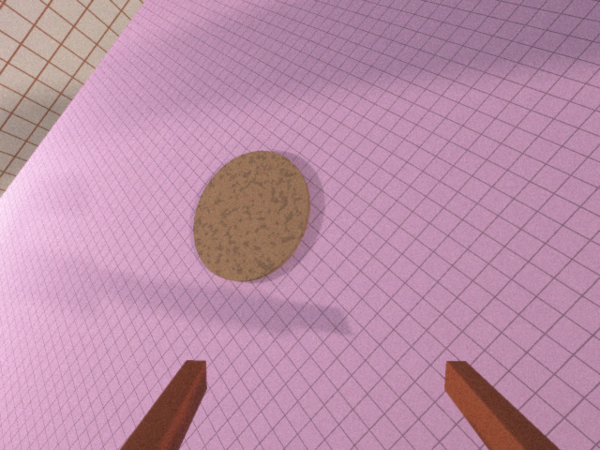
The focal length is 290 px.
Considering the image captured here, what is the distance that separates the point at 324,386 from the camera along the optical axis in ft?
0.46

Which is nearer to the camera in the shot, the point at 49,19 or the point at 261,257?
the point at 261,257

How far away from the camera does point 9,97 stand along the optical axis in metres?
0.45

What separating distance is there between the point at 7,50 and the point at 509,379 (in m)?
0.67

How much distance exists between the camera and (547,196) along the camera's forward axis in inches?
4.83

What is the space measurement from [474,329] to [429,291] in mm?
23

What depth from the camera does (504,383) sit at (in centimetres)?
11.2

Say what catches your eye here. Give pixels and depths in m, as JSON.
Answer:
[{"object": "coaster", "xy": [251, 217], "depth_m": 0.182}]

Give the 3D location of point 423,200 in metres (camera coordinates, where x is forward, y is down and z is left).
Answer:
(0.144, -0.013, -0.062)

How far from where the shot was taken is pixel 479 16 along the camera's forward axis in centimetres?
15.8

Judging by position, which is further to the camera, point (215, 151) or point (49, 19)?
point (49, 19)

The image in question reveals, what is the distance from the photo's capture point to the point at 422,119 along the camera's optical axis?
0.511ft

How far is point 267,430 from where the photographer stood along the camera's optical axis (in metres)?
0.15

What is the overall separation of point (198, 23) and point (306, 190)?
0.23 m

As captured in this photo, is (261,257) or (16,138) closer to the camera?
(261,257)

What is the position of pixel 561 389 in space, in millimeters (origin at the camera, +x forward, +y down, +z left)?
(105, 61, -96)

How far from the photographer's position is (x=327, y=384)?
0.14 meters
